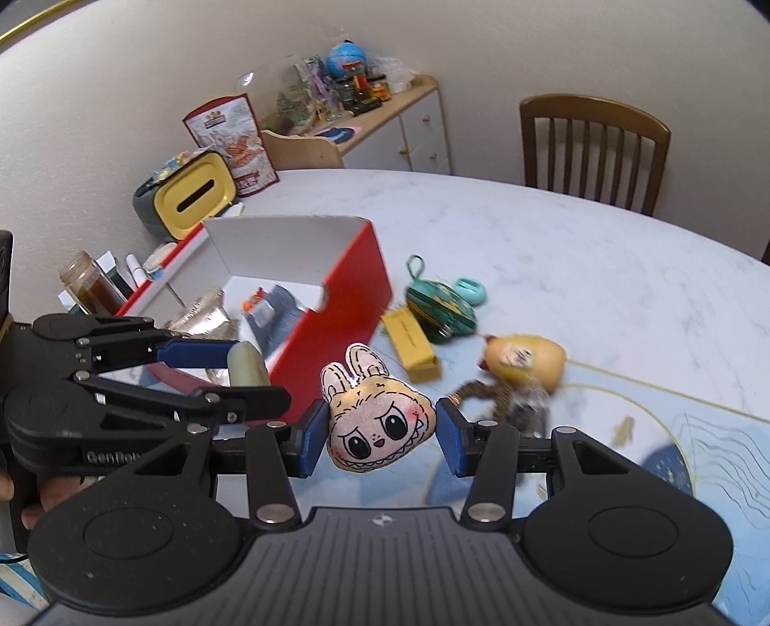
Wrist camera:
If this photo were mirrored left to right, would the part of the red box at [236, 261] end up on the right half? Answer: Yes
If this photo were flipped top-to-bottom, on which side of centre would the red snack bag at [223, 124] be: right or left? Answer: Left
